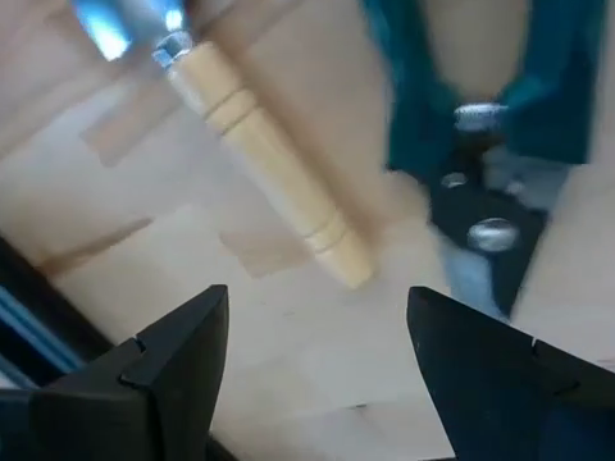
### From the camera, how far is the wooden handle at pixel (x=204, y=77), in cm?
approximately 12.8 cm

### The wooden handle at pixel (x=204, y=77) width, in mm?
approximately 16 mm

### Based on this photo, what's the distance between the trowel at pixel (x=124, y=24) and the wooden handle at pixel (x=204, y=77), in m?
approximately 0.030 m

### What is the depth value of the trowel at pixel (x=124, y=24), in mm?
approximately 128 mm

